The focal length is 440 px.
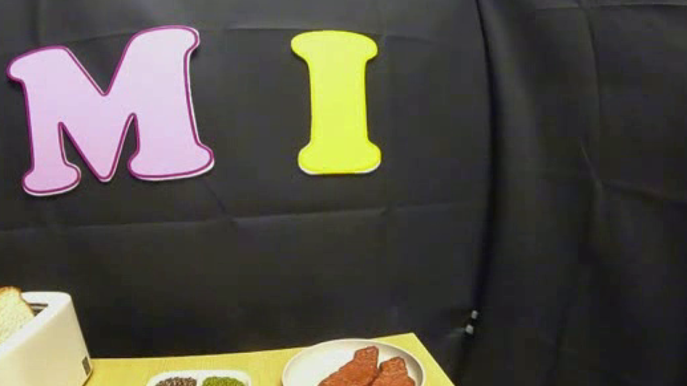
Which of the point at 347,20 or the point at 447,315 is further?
the point at 447,315

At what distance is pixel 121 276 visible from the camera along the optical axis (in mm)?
672

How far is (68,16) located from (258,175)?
49.7 cm

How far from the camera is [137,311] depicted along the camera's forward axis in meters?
0.686

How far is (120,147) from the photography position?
0.656 m

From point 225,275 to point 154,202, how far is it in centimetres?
19.8

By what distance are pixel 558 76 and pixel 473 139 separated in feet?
0.850

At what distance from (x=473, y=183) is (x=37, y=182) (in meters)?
0.868

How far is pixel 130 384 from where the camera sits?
0.516m

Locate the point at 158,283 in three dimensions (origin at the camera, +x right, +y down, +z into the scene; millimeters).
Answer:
(-328, 183, 696)

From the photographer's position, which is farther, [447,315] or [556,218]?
[447,315]

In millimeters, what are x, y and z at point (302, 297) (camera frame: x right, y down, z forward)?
(-74, 227, 792)

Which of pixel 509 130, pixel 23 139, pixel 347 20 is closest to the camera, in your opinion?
pixel 23 139

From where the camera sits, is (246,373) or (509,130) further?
(509,130)

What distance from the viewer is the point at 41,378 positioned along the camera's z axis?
15.53 inches

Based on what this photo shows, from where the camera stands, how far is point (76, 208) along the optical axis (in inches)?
25.02

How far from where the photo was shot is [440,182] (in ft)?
2.879

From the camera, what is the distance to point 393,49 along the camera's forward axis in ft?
2.699

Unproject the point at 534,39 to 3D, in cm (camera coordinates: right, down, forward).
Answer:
(43.8, -37.8, 80.3)

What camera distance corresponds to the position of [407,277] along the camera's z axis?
871mm

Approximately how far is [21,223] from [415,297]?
0.805m

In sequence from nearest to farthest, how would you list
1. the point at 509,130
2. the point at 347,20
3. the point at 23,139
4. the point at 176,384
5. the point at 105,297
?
the point at 176,384, the point at 23,139, the point at 105,297, the point at 347,20, the point at 509,130

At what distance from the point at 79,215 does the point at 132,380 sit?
34.1 centimetres
